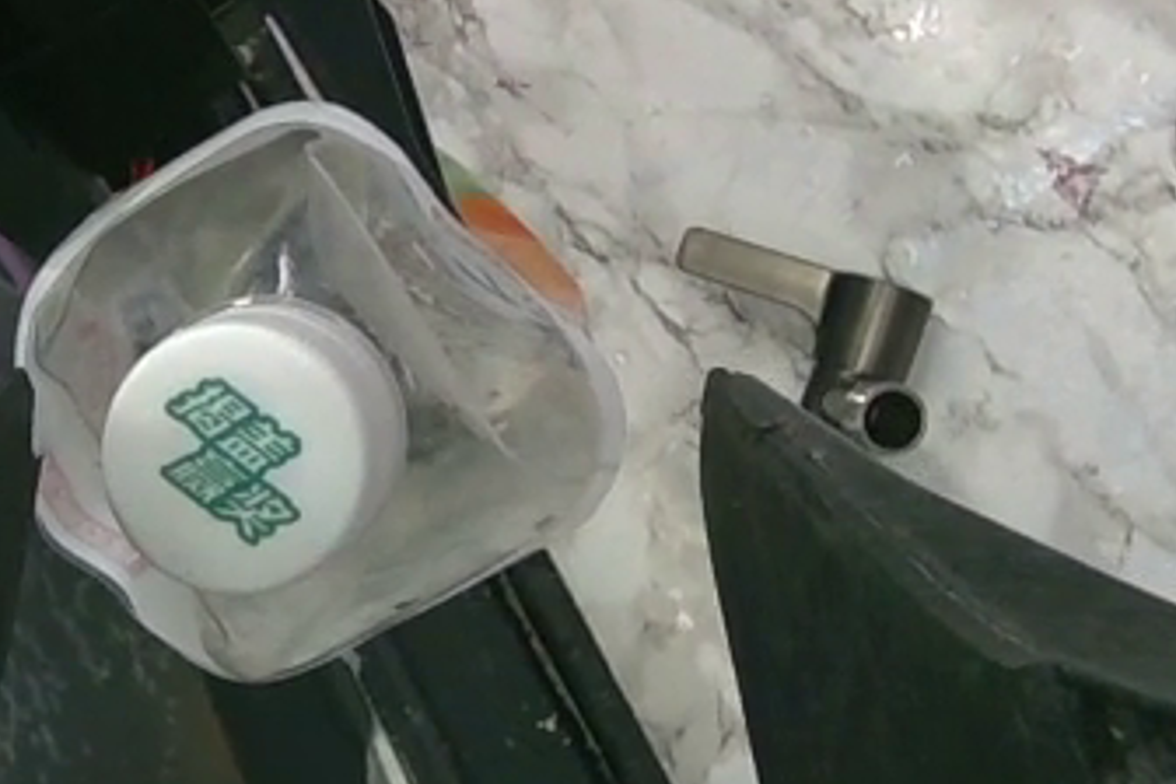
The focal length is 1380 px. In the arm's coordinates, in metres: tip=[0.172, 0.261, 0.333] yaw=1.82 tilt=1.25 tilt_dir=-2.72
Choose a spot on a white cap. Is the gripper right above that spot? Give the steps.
White cap: pixel (253, 432)
Where the gripper would land: (362, 403)
Gap right in the picture ≈ -0.006 m
Gap up in the picture ≈ -0.005 m
Picture right, in the arm's axes = (cos(yaw), sin(yaw)) = (cos(1.82), sin(1.82)) = (-0.247, 0.969)
Picture up, in the arm's axes = (-sin(yaw), cos(yaw)) = (-0.969, -0.247)
Move = gap right × picture right + gap up × picture up = -0.006 × (-0.247, 0.969) + (-0.005) × (-0.969, -0.247) = (0.006, -0.005) m
Target = tip + move = (0.172, 0.261) + (0.006, -0.005) = (0.178, 0.256) m
Length of the move = √(0.006² + (-0.005)²) = 0.008 m
Lined up (within 0.02 m)? 0.008 < 0.02, so yes
